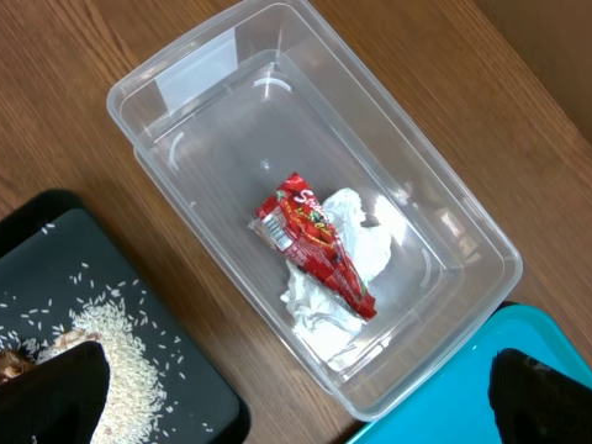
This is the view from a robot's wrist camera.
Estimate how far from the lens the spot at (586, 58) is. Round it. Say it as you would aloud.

Forty-one centimetres.

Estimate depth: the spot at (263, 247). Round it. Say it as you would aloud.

Forty centimetres.

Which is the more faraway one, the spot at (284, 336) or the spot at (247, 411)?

The spot at (247, 411).

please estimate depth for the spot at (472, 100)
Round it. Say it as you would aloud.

Forty-six centimetres.

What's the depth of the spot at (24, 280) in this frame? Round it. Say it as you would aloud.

Thirty-six centimetres.

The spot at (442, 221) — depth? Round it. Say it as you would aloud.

Thirty-nine centimetres.

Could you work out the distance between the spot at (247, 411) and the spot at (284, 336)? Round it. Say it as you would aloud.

Eleven centimetres.

